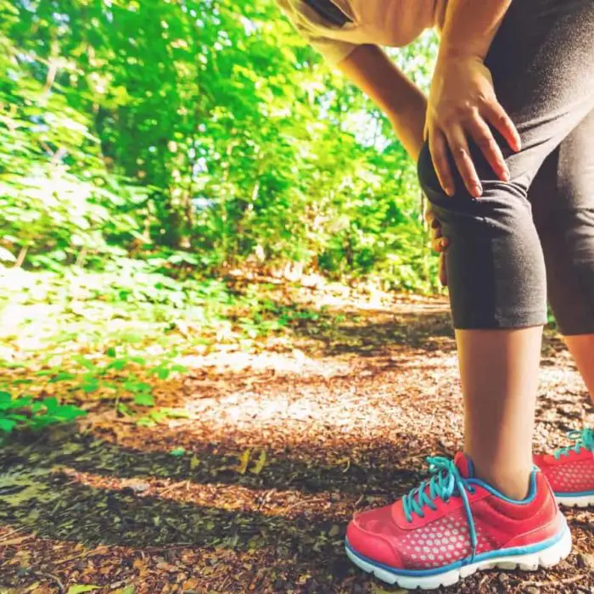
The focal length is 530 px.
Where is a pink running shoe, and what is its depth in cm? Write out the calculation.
Position in the image: (458, 530)
Opposite edges: (346, 542), (563, 518)
Span in pixels = √((563 - 346)² + (542 - 518)²) = 218 px
Physical span ≈ 26.0 cm
Distance = focal length × physical span / span in pixels = 530 × 26.0 / 218 = 63.2 cm
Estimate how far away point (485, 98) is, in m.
0.577
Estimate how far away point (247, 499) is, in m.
0.831
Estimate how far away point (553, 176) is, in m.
0.714
